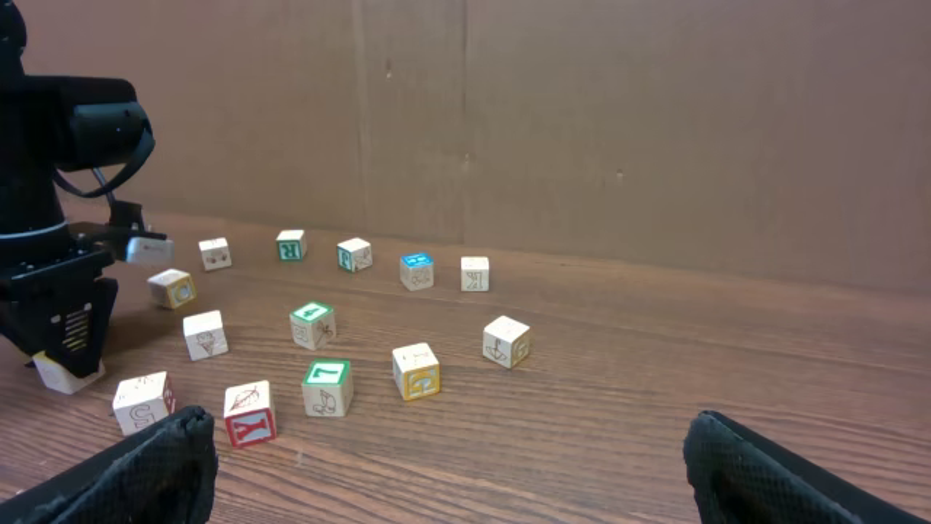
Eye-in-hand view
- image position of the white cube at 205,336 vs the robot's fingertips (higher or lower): higher
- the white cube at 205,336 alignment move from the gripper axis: left 22.4 cm and down 16.0 cm
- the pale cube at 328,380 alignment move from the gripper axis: left 9.9 cm and down 15.2 cm
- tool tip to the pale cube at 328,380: 27.3 cm
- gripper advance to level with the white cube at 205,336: 27.1 cm
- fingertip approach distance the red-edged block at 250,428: 17.2 cm
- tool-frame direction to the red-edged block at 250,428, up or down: down
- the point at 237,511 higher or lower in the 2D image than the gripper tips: lower
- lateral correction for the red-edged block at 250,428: left
